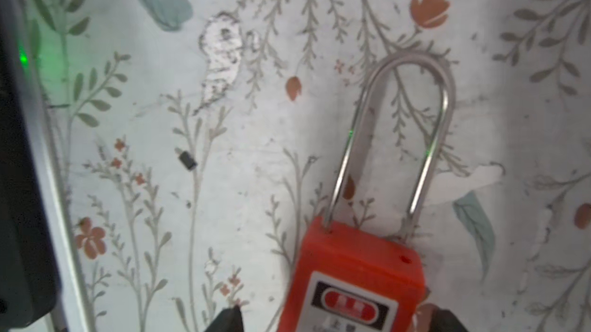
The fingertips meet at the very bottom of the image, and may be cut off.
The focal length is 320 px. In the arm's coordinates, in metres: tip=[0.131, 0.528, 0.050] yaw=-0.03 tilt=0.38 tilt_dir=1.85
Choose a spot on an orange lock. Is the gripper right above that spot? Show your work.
Orange lock: pixel (347, 328)
Going straight down, the gripper lands at: (335, 318)
Error right in the picture ≈ 0.004 m
Error up in the picture ≈ -0.003 m
Picture right, in the arm's axes = (cos(yaw), sin(yaw)) = (cos(-0.03), sin(-0.03)) = (1.000, -0.030)
Picture up, in the arm's axes = (-sin(yaw), cos(yaw)) = (0.030, 1.000)
Move = error right * picture right + error up * picture up = 0.004 * (1.000, -0.030) + (-0.003) * (0.030, 1.000) = (0.004, -0.003) m
New position = tip + move = (0.131, 0.528) + (0.004, -0.003) = (0.135, 0.525) m
Distance to move = sqrt(0.004^2 + (-0.003)^2) = 0.005 m
Lined up (within 0.02 m)? 0.005 < 0.02, so yes
